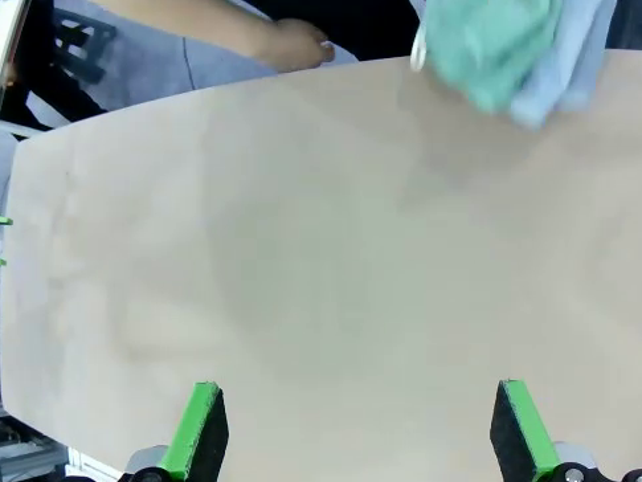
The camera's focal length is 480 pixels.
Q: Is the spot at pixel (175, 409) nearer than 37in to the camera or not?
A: yes
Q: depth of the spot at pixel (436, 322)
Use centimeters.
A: Close to 48.7cm.
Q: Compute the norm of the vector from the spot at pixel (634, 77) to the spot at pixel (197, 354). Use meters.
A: Just about 0.635m.
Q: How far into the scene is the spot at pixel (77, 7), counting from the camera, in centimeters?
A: Depth: 245.1cm.
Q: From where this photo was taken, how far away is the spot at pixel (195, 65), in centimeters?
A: That's 191.2cm.
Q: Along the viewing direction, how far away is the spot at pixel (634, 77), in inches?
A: Its depth is about 16.4in.
